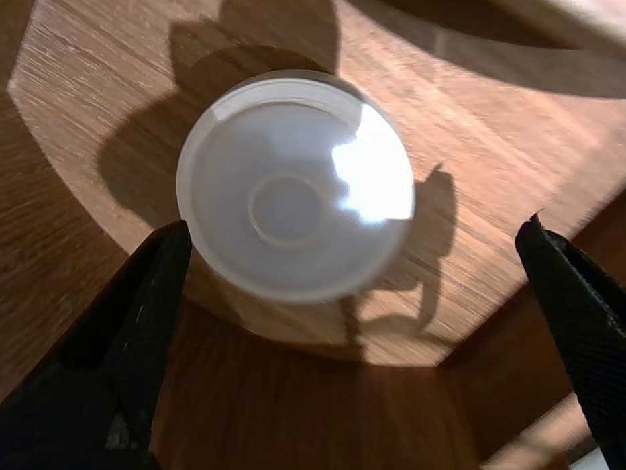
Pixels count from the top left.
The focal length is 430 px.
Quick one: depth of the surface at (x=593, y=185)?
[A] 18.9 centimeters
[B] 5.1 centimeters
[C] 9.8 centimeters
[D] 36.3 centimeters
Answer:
A
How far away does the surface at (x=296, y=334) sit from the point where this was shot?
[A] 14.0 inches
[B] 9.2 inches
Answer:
B
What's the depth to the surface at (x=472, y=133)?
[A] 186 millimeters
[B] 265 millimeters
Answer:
A
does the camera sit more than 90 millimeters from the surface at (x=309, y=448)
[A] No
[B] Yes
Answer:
B
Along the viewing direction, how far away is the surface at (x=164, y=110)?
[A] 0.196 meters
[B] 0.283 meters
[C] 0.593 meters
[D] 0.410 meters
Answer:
A
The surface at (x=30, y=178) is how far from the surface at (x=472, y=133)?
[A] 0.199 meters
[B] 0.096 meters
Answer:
A
